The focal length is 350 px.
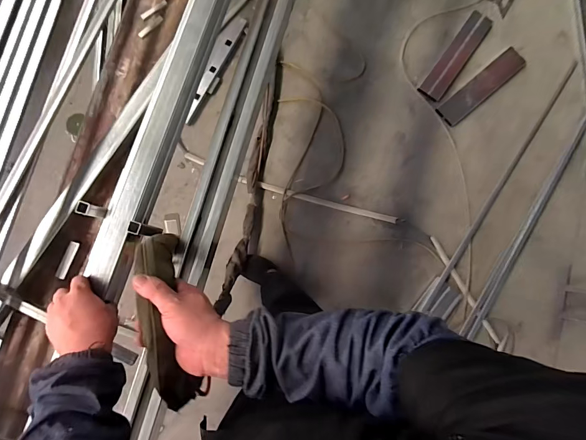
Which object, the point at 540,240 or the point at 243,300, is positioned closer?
the point at 243,300

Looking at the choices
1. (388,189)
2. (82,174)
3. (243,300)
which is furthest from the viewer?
(388,189)

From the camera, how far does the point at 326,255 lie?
142.7 cm

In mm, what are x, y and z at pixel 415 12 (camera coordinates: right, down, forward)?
(520, -891, 1565)

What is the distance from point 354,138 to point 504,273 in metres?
0.810

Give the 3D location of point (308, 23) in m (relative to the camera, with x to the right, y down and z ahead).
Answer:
(0.061, -0.844, 1.529)

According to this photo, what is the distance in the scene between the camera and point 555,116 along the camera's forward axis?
1.575m

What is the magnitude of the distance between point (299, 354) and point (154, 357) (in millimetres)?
176

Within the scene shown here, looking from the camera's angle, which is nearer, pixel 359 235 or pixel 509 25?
pixel 359 235

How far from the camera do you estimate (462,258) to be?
4.800 feet

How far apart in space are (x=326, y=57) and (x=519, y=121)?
0.849 meters

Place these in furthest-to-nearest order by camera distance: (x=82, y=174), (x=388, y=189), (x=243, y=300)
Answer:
(x=388, y=189), (x=243, y=300), (x=82, y=174)

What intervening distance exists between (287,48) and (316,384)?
1.447 m

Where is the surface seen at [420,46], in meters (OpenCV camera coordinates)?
(0.535, -0.740, 1.558)

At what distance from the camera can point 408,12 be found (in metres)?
1.563

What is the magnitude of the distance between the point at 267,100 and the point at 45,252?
1011 mm

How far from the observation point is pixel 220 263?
138.8 centimetres

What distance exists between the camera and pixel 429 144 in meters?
1.516

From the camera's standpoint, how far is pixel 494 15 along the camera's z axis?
1.602 m

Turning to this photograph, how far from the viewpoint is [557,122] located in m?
1.568

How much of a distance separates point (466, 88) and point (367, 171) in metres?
0.550

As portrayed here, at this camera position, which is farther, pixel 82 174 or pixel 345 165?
pixel 345 165

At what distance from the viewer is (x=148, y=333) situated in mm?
411
